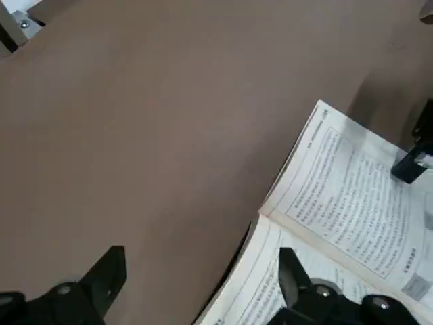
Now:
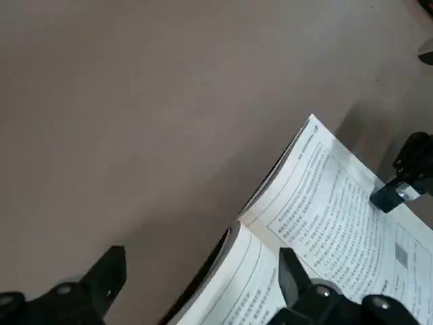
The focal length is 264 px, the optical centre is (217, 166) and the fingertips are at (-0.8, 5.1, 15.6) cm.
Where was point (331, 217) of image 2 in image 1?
[347, 196]
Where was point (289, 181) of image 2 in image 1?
[300, 170]
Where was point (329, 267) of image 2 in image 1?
[351, 243]
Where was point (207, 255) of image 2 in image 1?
[235, 248]
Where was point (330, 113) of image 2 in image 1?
[340, 92]
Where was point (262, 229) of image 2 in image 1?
[281, 217]
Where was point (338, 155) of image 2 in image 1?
[351, 135]
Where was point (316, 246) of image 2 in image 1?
[334, 225]
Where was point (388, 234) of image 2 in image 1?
[414, 204]
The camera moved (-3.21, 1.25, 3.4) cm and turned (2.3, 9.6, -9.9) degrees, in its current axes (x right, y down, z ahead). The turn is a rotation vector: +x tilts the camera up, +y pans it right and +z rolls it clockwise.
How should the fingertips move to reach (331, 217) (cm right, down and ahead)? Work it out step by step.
Same point in image 1: (347, 196)
Lens distortion: small
Corrected for the turn = (347, 196) rotated by (-2.3, -9.6, 9.9) degrees = (289, 222)
Disparity in x = 289 - 331 = -42 px
Pixels from centre = 289 - 217 = 72 px
Depth = (focal length × move right - pixels from centre × move ahead) / disparity = (264 × (-3.21) - 72 × 3.4) / (-42) = (-847.44 - 244.8) / (-42) = -1092.24 / (-42) = 26.0 cm
Right of the camera ≈ 11.4 cm
Down from the camera ≈ 5.1 cm
From the fingertips = (right, down, depth) - fingertips = (11.4, 5.1, 26.0) - (-0.8, 5.1, 15.6) = (12.2, 0.0, 10.4) cm
If I closed now, would that point be between the fingertips? no
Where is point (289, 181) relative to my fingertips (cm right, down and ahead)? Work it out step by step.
Same point in image 1: (300, 170)
Lens distortion: small
Corrected for the turn = (300, 170) rotated by (-2.3, -9.6, 9.9) degrees = (251, 190)
Disparity in x = 251 - 289 = -38 px
Pixels from centre = 251 - 217 = 34 px
Depth = (focal length × move right - pixels from centre × move ahead) / disparity = (264 × (-3.21) - 34 × 3.4) / (-38) = (-847.44 - 115.6) / (-38) = -963.04 / (-38) = 25.3 cm
Right of the camera = (x - centre x) × depth / focal length = (289 - 217) × 25.3 / 264 = 6.9 cm
Down from the camera = (y - centre y) × depth / focal length = (181 - 166) × 25.3 / 264 = 1.4 cm
From the fingertips = (right, down, depth) - fingertips = (6.9, 1.4, 25.3) - (-0.8, 5.1, 15.6) = (7.7, -3.7, 9.7) cm
If I closed now, would that point be between the fingertips? no
